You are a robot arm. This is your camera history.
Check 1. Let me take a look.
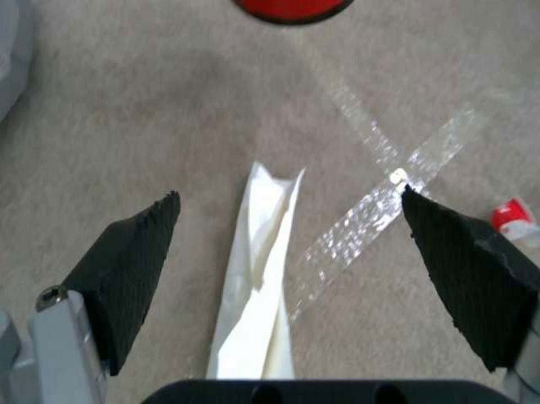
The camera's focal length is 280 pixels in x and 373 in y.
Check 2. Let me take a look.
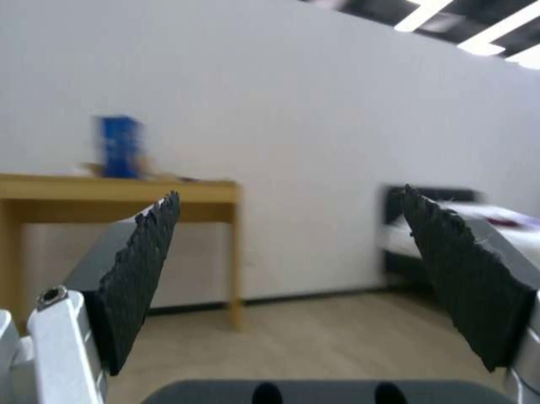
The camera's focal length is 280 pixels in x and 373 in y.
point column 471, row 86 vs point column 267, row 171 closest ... point column 267, row 171
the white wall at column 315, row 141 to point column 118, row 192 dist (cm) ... 170
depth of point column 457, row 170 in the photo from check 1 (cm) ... 44
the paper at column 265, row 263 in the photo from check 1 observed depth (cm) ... 28
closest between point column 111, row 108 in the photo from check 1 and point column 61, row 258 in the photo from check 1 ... point column 61, row 258 in the photo from check 1
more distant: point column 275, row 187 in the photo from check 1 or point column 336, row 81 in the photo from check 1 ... point column 336, row 81 in the photo from check 1
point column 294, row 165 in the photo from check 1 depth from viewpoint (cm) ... 39
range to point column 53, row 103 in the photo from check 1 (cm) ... 36
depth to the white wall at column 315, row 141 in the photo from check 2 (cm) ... 261
